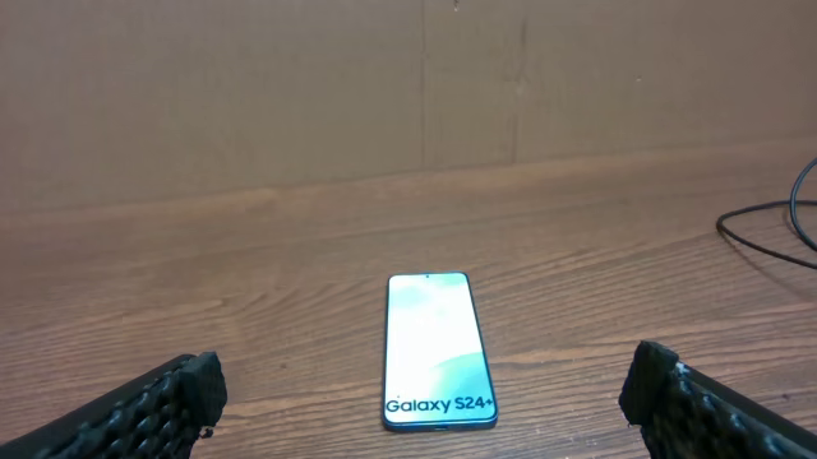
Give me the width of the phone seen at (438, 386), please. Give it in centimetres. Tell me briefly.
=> My estimate is 7.4 cm.
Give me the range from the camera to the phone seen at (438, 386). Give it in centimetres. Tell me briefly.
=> It's roughly 28.6 cm from the lens.
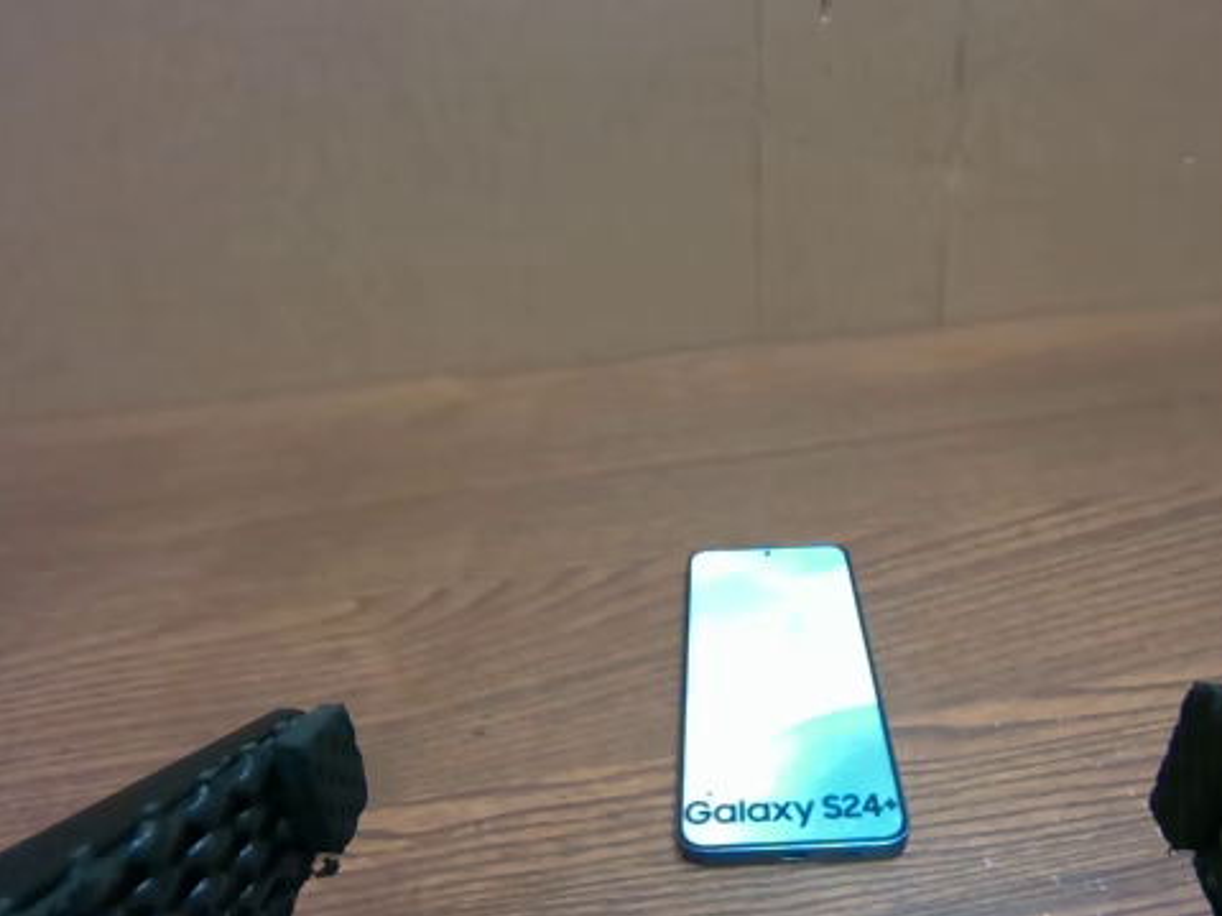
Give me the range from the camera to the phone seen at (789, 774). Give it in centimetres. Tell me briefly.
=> It's roughly 28.6 cm from the lens.
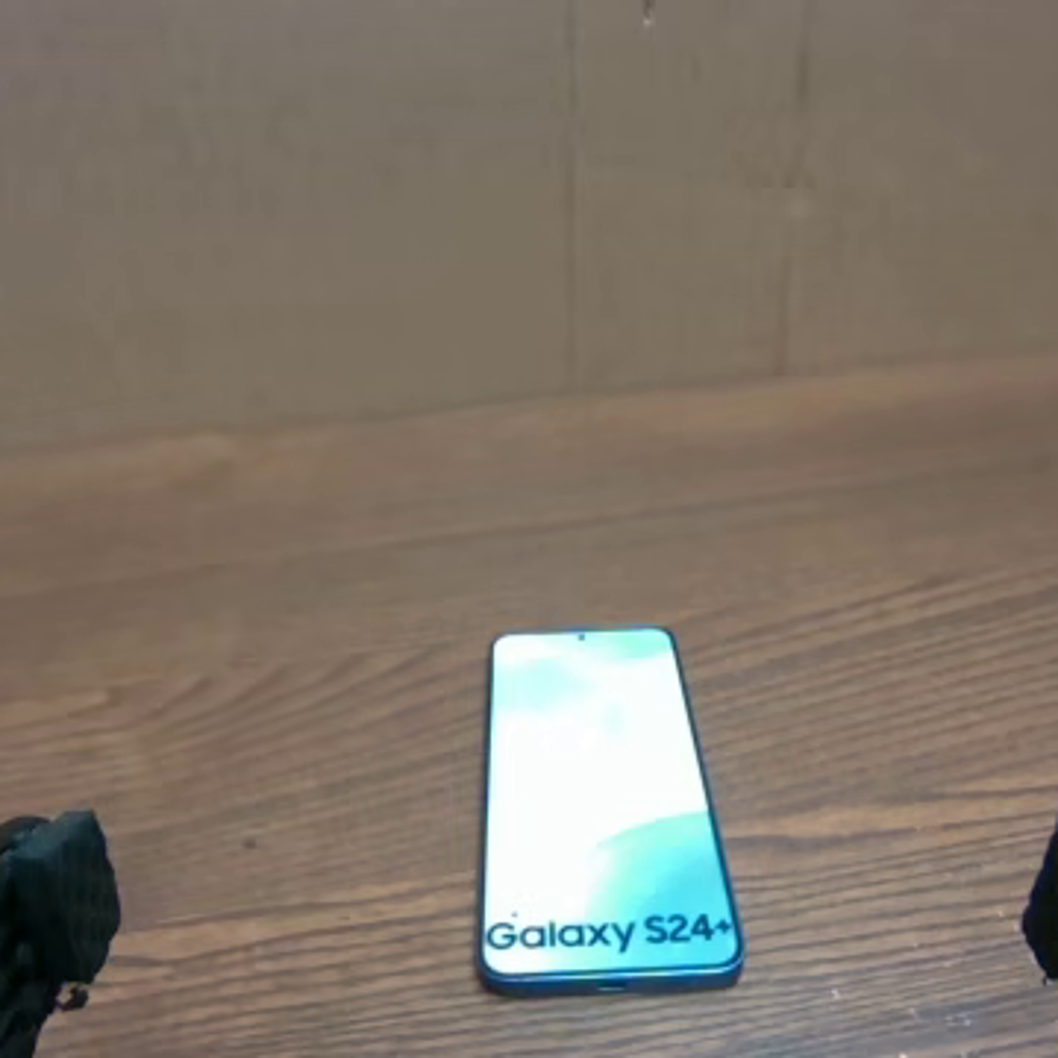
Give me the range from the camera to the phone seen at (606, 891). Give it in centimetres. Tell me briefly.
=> It's roughly 28.6 cm from the lens.
